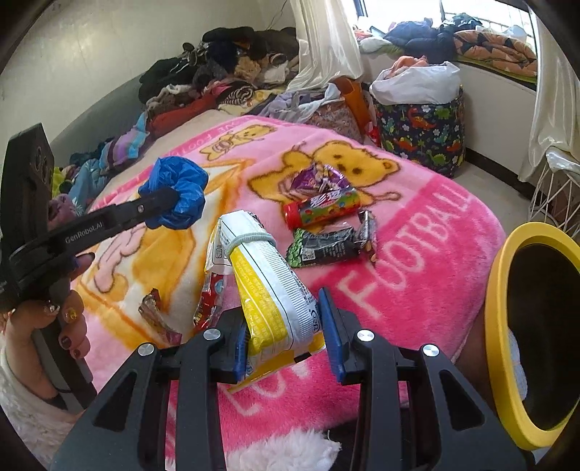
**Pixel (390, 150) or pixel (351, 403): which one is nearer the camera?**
Pixel (351, 403).

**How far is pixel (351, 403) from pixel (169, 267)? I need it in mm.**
Around 255 mm.

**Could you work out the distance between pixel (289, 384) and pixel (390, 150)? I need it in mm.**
Around 1287 mm.

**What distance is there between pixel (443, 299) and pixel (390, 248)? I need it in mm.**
Around 80 mm.

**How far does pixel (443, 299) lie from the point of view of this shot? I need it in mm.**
Around 170 mm.

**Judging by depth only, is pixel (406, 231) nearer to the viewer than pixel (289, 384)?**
No.

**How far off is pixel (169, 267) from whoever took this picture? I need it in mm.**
Around 256 mm.

